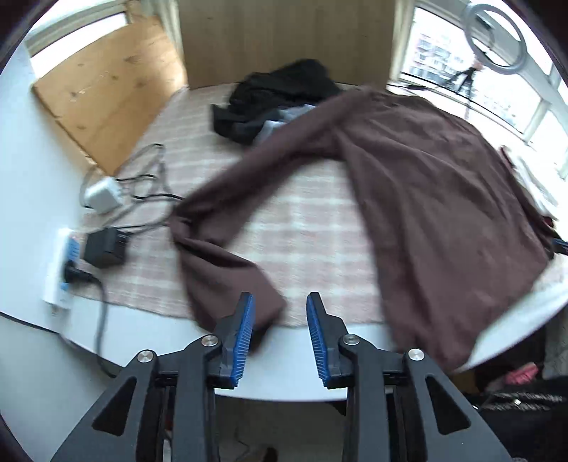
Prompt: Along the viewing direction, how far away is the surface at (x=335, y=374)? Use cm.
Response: about 6.1 cm

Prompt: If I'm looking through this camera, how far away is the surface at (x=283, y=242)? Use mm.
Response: about 213 mm

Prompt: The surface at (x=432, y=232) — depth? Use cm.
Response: about 19.6 cm

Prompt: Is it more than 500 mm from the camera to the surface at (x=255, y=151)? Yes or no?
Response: no

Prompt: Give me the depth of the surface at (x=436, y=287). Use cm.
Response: about 17.1 cm

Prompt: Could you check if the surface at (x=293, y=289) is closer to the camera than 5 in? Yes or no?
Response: no

